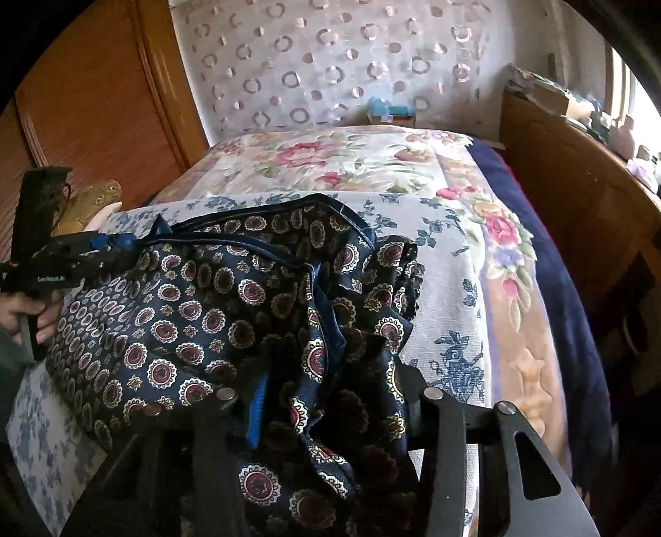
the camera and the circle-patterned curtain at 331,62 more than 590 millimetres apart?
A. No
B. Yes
B
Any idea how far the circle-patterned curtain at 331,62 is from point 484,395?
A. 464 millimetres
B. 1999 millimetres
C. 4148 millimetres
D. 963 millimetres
B
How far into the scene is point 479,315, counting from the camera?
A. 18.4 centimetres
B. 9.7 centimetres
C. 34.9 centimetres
A
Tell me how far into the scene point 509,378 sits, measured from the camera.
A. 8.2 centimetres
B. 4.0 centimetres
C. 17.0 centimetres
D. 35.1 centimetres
D
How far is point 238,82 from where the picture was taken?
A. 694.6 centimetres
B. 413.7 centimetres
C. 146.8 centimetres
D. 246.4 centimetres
C
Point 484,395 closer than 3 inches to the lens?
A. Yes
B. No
B
